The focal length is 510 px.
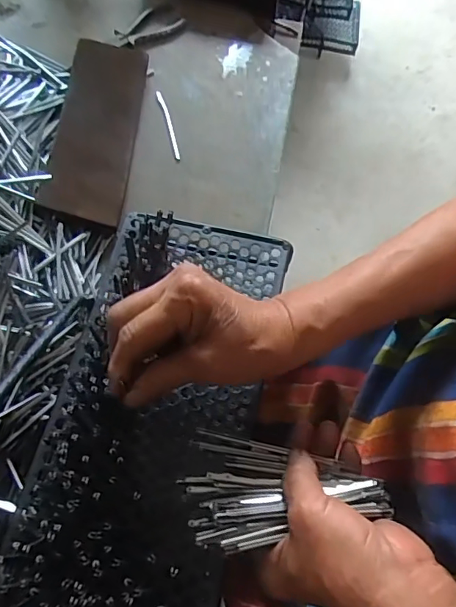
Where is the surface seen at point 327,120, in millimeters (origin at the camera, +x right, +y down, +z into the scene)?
(258, -476, 1315)

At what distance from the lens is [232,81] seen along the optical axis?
24.96 inches

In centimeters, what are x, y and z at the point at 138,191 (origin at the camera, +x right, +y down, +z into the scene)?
(-9.7, -12.0, 54.9)

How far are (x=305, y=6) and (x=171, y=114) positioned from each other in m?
0.324

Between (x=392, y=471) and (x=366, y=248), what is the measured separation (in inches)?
34.07

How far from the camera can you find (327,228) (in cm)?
116.9

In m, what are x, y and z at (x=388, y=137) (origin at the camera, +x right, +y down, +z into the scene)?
(0.422, -0.437, 1.327)

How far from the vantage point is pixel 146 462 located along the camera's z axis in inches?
17.22

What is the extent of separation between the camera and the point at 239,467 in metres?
0.341

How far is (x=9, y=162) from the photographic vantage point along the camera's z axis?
537 millimetres

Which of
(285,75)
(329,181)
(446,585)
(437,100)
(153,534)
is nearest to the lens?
(446,585)

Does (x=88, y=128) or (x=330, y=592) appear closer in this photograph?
(x=330, y=592)

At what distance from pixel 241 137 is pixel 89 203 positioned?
200mm

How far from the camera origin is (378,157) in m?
1.291

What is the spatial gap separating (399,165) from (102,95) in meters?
0.913

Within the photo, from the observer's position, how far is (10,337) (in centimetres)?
43.7

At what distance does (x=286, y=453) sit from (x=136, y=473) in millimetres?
155

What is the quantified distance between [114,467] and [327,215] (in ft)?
2.937

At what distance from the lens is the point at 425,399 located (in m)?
0.339

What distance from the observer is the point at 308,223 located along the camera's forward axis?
1.170 m

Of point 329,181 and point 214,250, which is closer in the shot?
point 214,250

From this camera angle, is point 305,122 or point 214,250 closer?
point 214,250

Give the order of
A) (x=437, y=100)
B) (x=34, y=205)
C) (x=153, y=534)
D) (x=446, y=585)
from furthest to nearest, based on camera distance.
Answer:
(x=437, y=100), (x=34, y=205), (x=153, y=534), (x=446, y=585)
